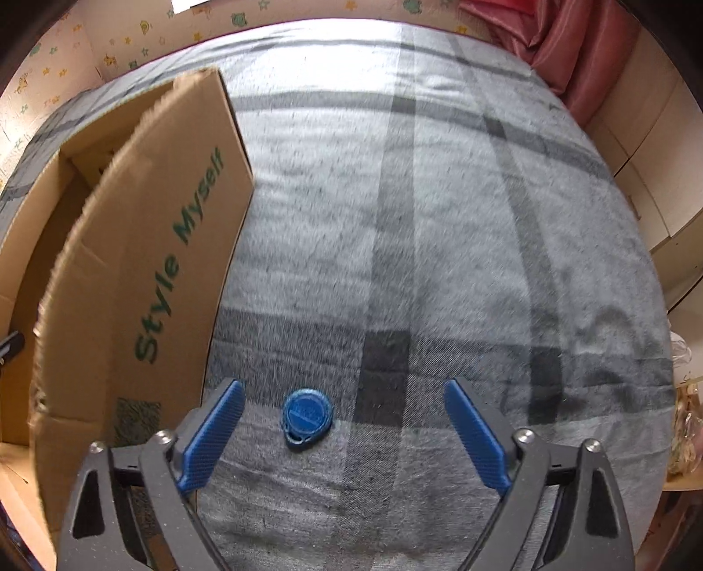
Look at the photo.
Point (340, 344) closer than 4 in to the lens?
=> Nope
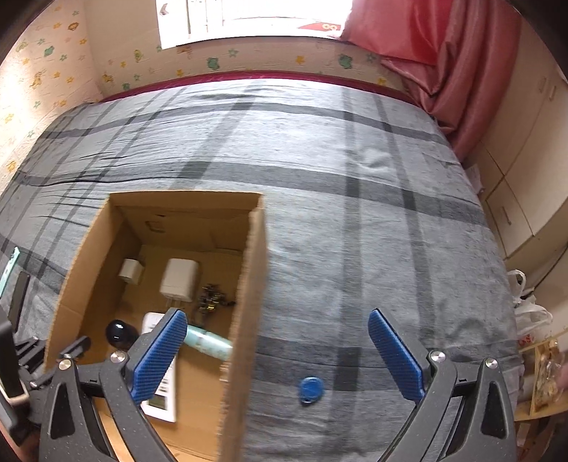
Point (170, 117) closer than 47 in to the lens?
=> Yep
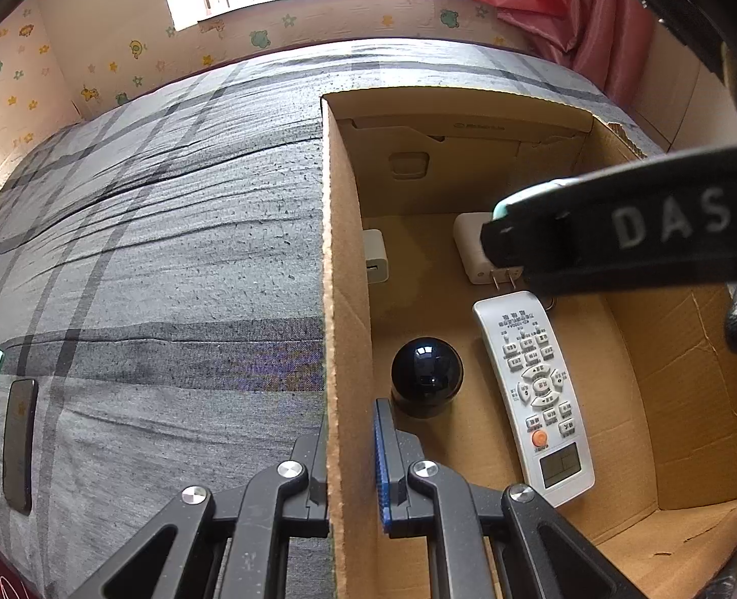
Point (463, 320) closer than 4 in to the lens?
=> Nope
